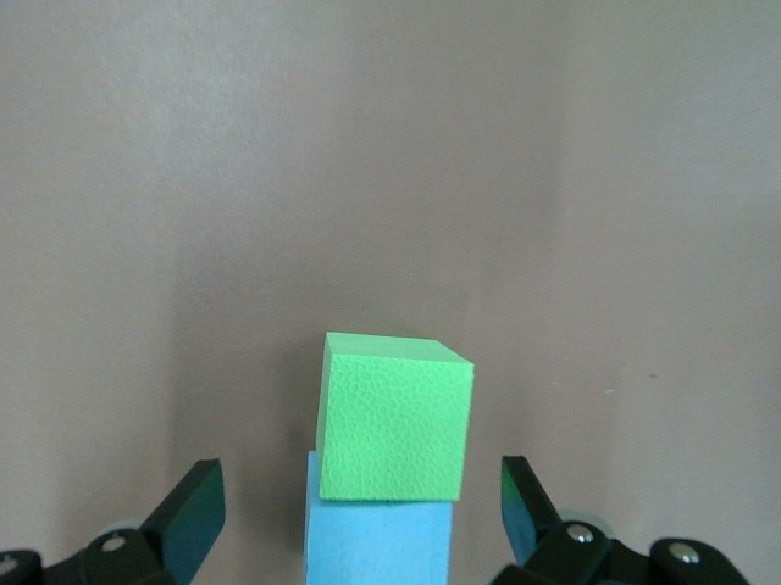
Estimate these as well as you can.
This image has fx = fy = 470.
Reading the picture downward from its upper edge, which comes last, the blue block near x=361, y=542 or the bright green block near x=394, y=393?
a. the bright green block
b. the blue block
b. the blue block
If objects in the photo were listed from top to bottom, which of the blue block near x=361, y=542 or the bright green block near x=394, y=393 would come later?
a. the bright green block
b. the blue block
b. the blue block
